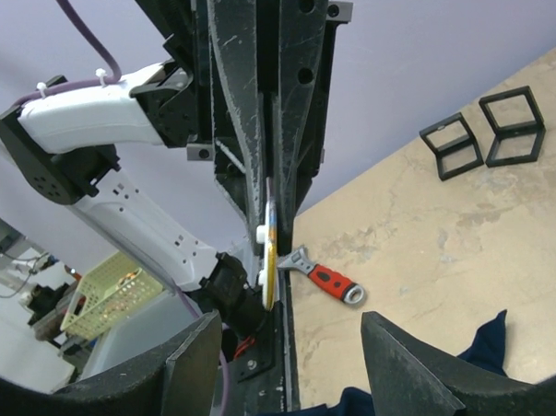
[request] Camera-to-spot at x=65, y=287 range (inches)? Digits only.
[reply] 67.3
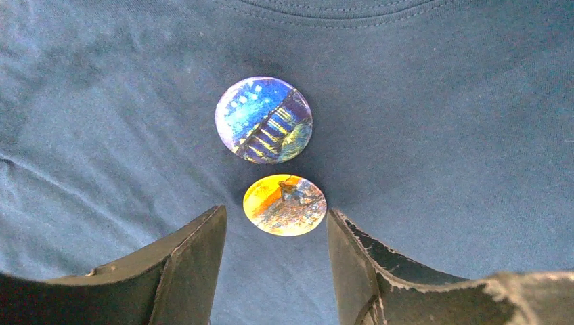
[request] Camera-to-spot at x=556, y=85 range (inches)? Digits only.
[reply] 4.6
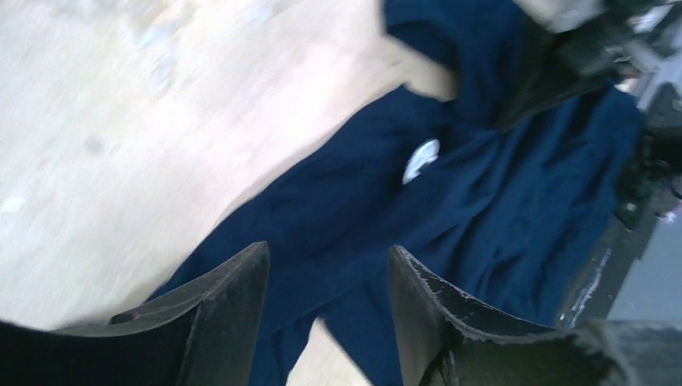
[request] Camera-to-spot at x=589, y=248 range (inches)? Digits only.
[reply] 15.2
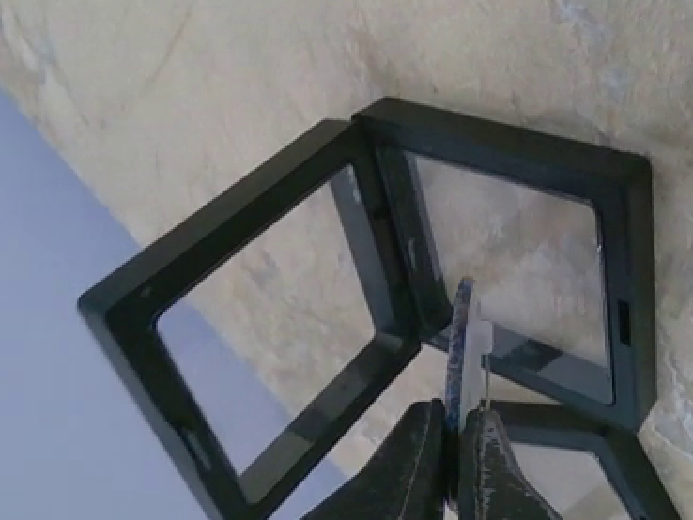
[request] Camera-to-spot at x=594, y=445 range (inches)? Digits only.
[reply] 7.7
